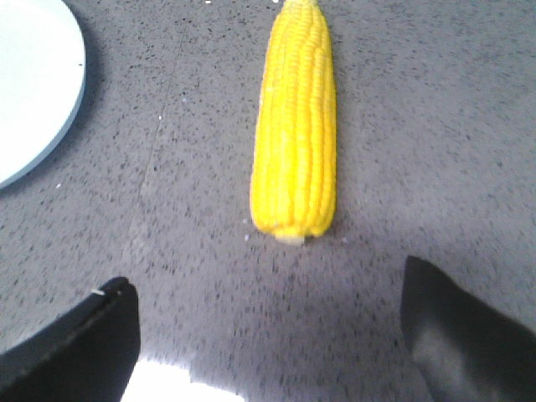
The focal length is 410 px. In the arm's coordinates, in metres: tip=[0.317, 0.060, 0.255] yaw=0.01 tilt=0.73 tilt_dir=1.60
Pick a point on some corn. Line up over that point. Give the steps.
Corn: at (295, 158)
Spot straight below the gripper: (279, 330)
Offset right in the image ≈ 0.012 m
Offset up in the image ≈ 0.092 m
Image right, in the arm's axes = (cos(yaw), sin(yaw)) = (cos(0.01), sin(0.01)) = (1.000, 0.010)
Image up, in the arm's axes = (-sin(yaw), cos(yaw)) = (-0.010, 1.000)
Move = offset right · image right + offset up · image up = 0.012 · (1.000, 0.010) + 0.092 · (-0.010, 1.000) = (0.011, 0.092) m
New position = tip + move = (0.317, 0.060) + (0.011, 0.092) = (0.328, 0.152) m
Length of the move = √(0.011² + 0.092²) = 0.093 m
Lined up already (within 0.02 m)? 0.093 ≥ 0.02, so no
